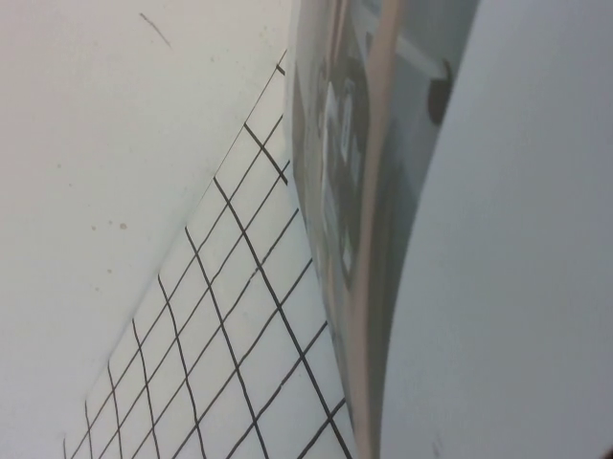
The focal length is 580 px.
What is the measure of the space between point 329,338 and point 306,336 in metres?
0.02

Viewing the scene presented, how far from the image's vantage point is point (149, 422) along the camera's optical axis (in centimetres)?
45.4

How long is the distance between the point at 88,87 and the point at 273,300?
0.625 ft

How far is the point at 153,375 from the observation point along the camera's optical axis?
477 millimetres

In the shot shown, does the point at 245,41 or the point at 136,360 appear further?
the point at 136,360

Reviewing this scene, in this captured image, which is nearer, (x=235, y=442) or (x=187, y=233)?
(x=235, y=442)

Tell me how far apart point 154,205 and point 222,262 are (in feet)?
0.24

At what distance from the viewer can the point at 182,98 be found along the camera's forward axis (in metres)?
0.42

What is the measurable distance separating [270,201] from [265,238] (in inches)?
1.16

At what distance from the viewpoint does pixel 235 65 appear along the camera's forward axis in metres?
0.42

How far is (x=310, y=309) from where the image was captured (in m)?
0.34

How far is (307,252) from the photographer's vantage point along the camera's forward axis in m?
0.36

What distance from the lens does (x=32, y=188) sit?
417mm

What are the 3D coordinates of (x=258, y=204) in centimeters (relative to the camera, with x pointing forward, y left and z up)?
(43.0, 3.3, 2.5)

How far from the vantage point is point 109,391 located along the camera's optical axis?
0.53 m

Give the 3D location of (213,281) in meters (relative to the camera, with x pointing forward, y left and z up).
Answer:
(0.449, 0.070, -0.035)

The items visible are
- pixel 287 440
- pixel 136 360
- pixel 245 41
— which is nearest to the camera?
pixel 287 440

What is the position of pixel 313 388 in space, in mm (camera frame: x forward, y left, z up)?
(312, -6, -82)

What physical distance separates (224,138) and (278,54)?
7.5cm

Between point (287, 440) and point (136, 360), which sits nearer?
point (287, 440)

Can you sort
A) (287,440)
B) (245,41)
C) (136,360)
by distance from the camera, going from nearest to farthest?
(287,440) < (245,41) < (136,360)

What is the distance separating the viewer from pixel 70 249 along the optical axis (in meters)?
0.45

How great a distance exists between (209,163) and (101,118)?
0.09 meters
